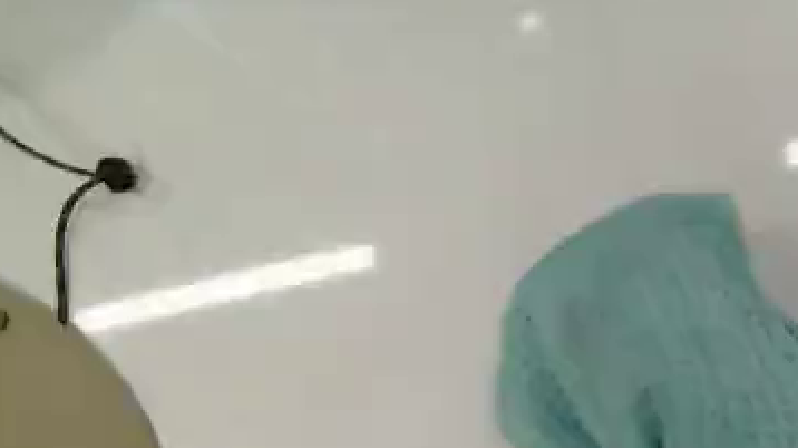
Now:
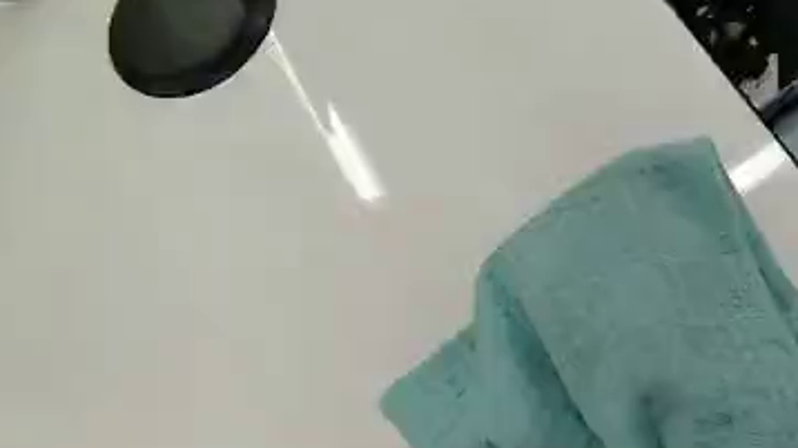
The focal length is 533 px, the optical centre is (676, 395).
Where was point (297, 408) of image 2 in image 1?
out of view
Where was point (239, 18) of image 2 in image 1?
out of view
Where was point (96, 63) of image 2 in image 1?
out of view
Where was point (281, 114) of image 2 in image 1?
out of view
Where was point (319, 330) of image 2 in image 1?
out of view
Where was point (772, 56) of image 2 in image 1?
out of view
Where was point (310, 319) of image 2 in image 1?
out of view
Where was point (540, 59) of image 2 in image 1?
out of view
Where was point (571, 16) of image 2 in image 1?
out of view
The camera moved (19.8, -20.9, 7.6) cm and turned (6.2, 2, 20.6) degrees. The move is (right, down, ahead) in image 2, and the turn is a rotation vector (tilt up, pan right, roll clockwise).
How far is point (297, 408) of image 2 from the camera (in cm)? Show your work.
In image 1: out of view, so can't triangulate
Depth ≈ 22.7 cm
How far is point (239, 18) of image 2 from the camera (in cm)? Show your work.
In image 1: out of view, so can't triangulate
Depth ≈ 25.0 cm
